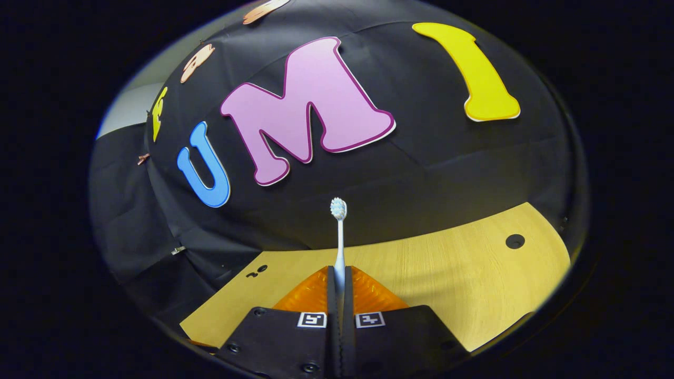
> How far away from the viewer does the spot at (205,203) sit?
I'd say 553 mm.
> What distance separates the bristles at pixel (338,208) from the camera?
Roughly 175 mm from the viewpoint.
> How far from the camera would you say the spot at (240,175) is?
About 426 mm from the camera.
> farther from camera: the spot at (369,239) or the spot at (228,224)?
The spot at (228,224) is more distant.
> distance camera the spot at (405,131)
276 mm from the camera.
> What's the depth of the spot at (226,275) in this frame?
Maybe 750 mm.
